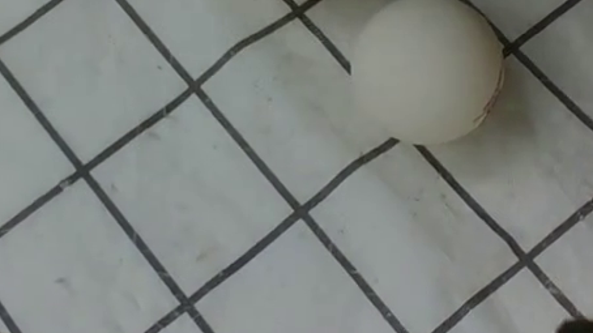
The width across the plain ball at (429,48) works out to 39 millimetres.
